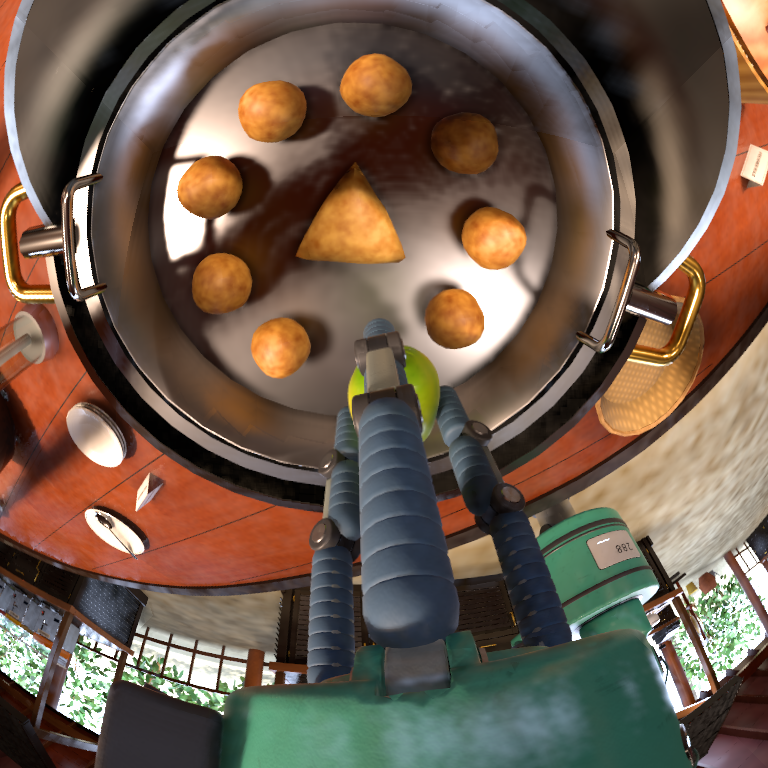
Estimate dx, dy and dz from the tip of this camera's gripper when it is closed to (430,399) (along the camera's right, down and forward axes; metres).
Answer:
(0.017, 0.001, -0.018)

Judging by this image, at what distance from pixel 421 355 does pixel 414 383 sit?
0.062 ft

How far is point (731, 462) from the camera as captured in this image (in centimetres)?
227.1

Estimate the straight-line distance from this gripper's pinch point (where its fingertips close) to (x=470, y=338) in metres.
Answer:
0.065

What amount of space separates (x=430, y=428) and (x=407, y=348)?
41 mm

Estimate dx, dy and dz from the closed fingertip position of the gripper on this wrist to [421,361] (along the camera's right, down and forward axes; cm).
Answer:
(1.3, -1.7, -1.4)

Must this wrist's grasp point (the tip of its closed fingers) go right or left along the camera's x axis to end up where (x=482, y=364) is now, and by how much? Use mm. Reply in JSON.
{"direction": "right", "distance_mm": 70}

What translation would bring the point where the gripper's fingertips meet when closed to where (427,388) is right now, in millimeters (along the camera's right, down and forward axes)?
(15, -4, -20)

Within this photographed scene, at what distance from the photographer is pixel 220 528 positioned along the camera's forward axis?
0.678m

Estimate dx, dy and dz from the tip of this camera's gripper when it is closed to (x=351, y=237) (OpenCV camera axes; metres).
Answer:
(-0.023, -0.088, 0.003)

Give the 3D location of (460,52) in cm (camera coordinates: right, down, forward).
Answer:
(4.8, -20.6, 13.7)

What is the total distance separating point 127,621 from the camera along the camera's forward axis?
2.325 m

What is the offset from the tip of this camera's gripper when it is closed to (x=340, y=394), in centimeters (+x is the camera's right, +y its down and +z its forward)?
(-3.8, 0.1, 8.2)

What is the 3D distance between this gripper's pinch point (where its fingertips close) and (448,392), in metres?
0.031

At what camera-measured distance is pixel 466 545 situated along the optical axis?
223.8cm

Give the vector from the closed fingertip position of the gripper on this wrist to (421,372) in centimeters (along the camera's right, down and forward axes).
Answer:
(1.2, -1.2, -1.9)

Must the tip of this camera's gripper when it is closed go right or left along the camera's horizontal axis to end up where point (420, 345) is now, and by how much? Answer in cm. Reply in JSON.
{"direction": "right", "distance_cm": 2.1}

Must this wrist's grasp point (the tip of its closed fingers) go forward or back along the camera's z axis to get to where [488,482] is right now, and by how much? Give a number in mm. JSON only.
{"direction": "back", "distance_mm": 49}

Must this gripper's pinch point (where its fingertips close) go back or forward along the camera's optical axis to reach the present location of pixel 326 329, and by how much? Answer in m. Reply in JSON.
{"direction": "forward", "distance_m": 0.055}

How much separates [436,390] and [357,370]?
3.9 centimetres
